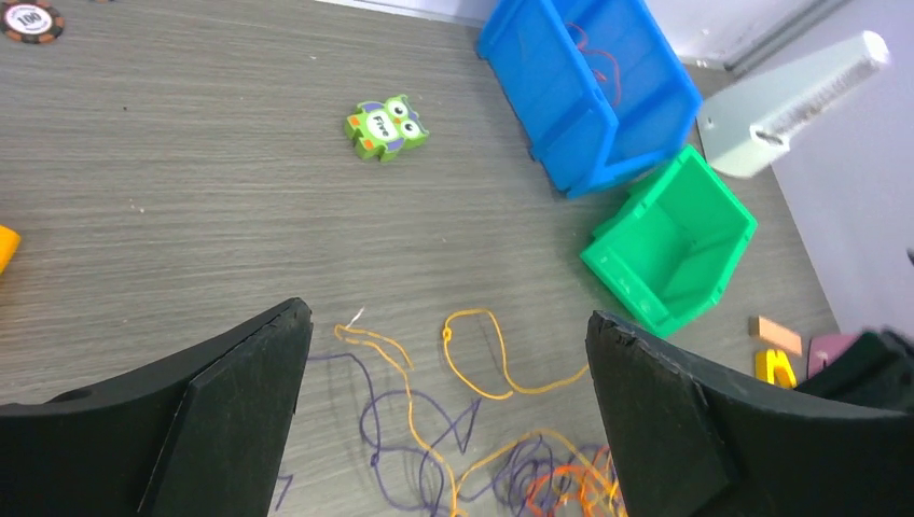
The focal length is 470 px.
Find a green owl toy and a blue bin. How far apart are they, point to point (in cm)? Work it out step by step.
Green owl toy: at (385, 129), depth ≈ 42.9 cm
Blue bin: at (600, 142), depth ≈ 43.2 cm
Offset across the image ≈ 20.0 cm
Depth offset = 43.2 - 42.9 = 0.3 cm
Straight-line distance = √(offset across the image² + depth offset²) = √(20.0² + 0.3²) = 20.0 cm
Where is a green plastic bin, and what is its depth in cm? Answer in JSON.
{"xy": [664, 252], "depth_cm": 55.2}
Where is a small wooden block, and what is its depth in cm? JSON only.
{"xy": [766, 331], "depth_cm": 56.6}
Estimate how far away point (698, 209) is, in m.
0.541
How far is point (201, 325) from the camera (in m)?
0.334
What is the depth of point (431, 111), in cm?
48.2
